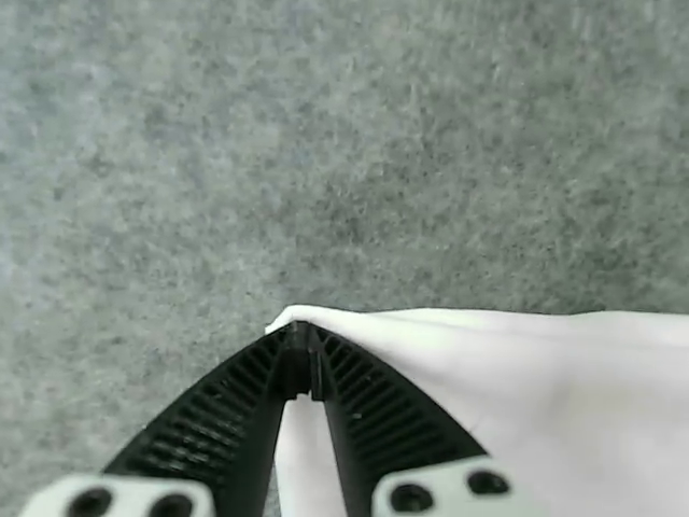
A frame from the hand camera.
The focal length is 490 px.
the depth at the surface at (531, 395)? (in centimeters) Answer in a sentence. I'd estimate 12.2 cm.
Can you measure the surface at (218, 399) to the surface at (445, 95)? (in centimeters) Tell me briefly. Roughly 8.2 cm in a straight line.
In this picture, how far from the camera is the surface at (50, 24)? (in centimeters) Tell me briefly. 10.7 cm from the camera.
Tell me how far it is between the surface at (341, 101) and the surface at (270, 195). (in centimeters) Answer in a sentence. It's about 2.7 cm.
